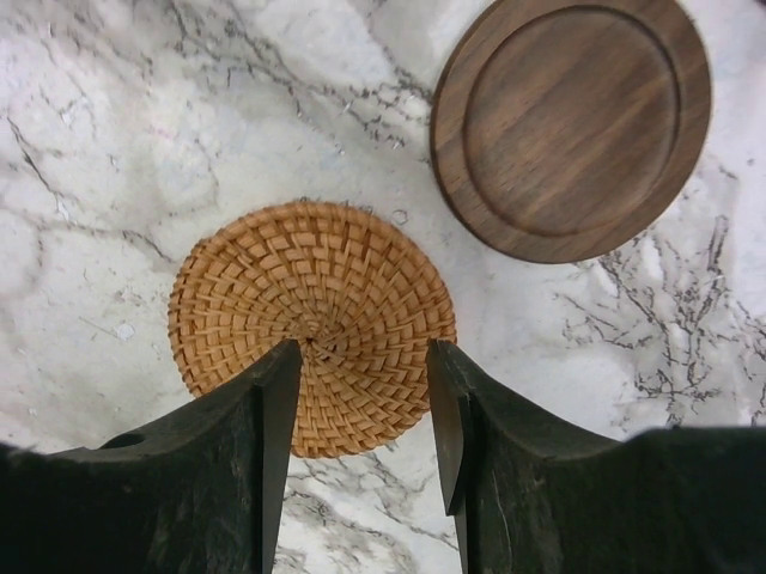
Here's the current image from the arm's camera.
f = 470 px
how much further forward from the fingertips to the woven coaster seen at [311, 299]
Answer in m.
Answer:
0.025 m
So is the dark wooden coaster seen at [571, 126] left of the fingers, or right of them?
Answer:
Right
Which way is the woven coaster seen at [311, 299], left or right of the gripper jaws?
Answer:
Left
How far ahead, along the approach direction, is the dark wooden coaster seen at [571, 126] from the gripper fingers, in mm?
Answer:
53 mm
